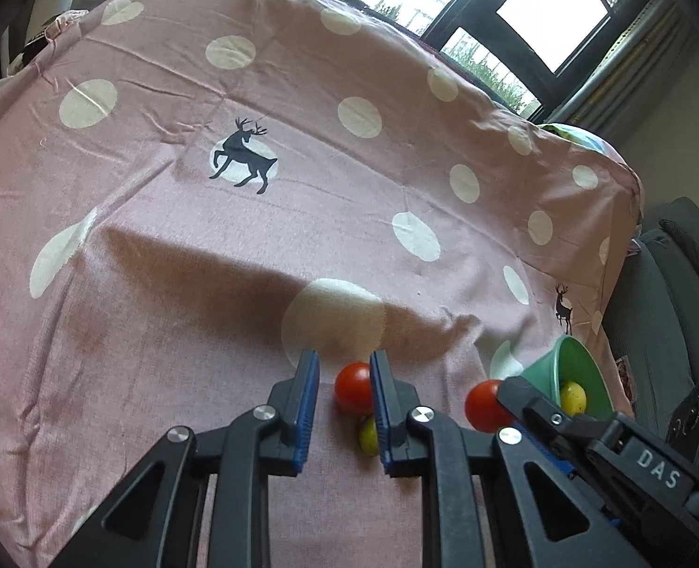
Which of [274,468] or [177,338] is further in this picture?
[177,338]

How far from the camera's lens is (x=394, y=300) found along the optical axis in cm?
18.8

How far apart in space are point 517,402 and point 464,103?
48.0 cm

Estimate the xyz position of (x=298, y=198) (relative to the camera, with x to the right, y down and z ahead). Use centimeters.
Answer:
(-4.2, -7.1, 22.6)

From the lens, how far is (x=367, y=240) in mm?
244

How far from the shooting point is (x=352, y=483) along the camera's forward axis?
133 mm

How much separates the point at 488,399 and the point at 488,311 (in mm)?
181

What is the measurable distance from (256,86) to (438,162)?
0.272 m

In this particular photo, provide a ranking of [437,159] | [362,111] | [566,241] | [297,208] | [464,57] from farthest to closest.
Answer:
1. [464,57]
2. [566,241]
3. [437,159]
4. [362,111]
5. [297,208]

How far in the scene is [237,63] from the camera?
0.814 ft

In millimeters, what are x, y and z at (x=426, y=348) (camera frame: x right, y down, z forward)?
(54, 45, 194)

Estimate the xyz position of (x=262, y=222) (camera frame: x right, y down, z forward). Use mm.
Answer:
(-58, -41, 184)

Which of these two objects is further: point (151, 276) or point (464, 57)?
point (464, 57)

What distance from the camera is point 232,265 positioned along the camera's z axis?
0.477ft

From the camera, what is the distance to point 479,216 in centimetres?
40.4

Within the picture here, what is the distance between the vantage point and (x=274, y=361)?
154mm

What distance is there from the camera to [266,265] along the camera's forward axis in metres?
0.155

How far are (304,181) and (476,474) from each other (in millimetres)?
245

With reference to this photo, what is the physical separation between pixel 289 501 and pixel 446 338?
0.491 feet

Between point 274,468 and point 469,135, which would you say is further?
point 469,135

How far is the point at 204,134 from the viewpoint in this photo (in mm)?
215

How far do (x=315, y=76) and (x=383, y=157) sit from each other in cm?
14.4

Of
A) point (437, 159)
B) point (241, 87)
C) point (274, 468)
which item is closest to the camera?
point (274, 468)
